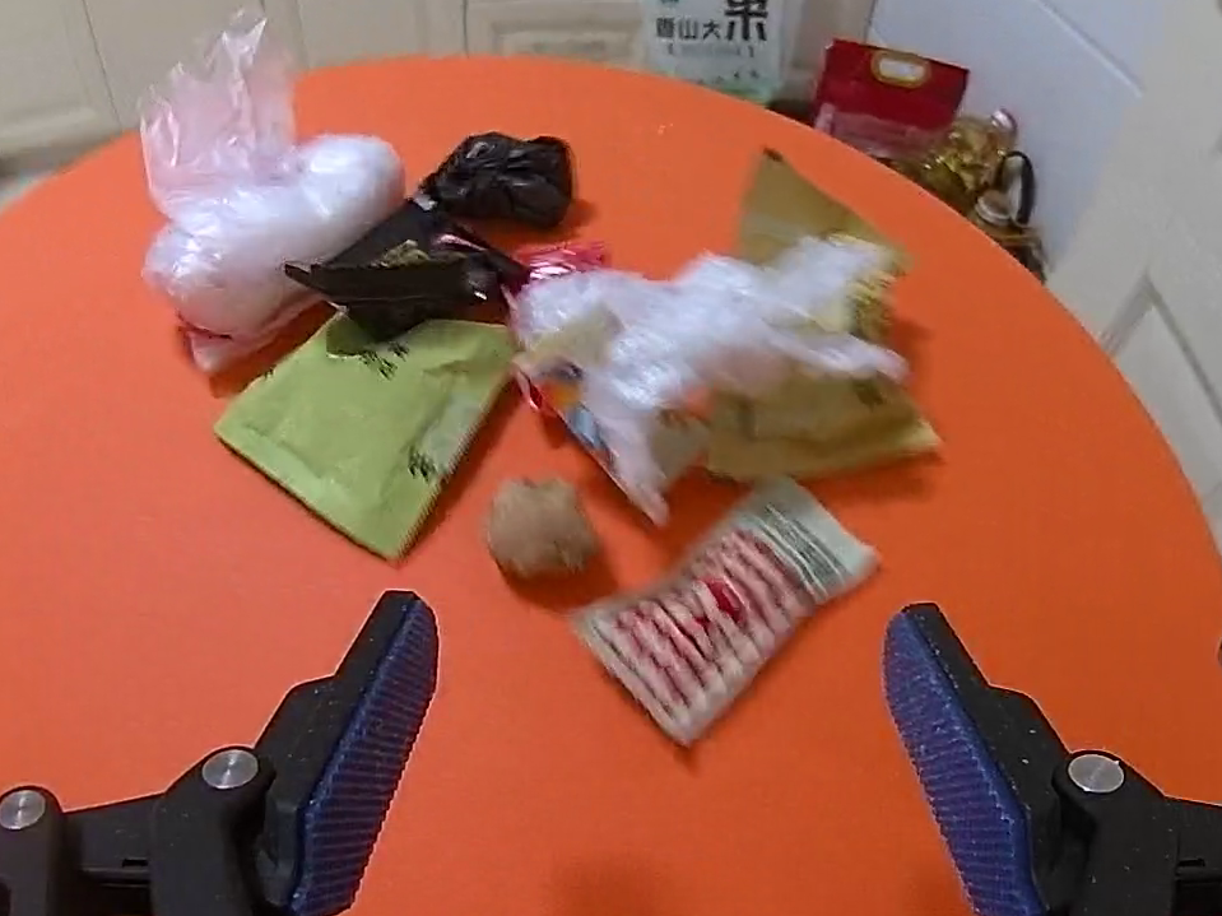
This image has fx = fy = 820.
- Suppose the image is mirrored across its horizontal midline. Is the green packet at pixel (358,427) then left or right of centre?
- left
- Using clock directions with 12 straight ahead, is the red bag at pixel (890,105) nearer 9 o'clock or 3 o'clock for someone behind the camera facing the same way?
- 3 o'clock
